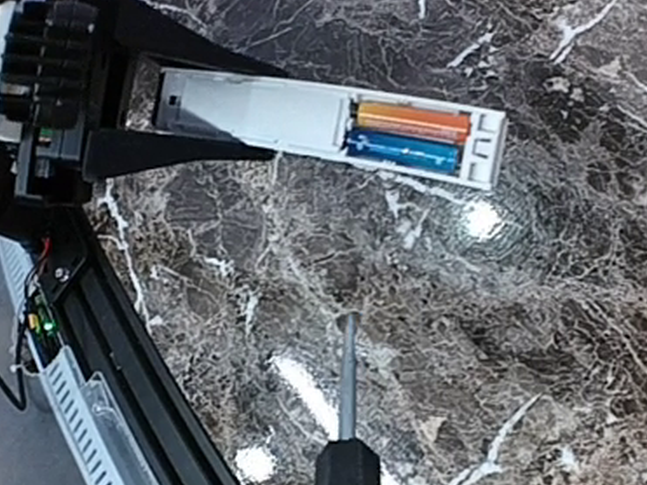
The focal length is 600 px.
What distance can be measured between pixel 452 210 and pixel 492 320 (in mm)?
74

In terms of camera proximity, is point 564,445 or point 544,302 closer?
point 564,445

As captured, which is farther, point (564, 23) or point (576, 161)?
point (564, 23)

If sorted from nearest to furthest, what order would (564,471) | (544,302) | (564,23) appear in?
(564,471)
(544,302)
(564,23)

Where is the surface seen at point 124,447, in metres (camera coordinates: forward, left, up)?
(0.427, 0.155, -0.156)

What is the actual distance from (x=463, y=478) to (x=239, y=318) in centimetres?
19.1

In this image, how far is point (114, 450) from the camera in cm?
43.3

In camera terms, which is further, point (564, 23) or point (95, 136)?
point (564, 23)

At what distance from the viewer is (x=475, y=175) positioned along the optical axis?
21.2 cm

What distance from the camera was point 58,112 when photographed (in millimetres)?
147

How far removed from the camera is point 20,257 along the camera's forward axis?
0.593m

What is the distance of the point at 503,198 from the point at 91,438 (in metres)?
0.369

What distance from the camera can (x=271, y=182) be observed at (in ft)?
1.446

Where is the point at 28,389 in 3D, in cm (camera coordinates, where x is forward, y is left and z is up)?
(51.4, 28.4, -13.7)

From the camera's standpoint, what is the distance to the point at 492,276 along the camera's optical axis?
1.092 feet

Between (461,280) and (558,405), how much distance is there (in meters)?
0.093

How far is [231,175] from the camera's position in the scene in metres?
0.465

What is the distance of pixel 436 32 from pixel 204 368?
293mm

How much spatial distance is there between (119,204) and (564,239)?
15.16 inches

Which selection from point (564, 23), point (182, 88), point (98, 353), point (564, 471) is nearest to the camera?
point (182, 88)

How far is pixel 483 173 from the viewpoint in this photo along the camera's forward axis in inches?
8.26

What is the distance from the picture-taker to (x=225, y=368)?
40.6 centimetres

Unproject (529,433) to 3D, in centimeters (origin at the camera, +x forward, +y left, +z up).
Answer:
(29.3, -10.9, -10.1)
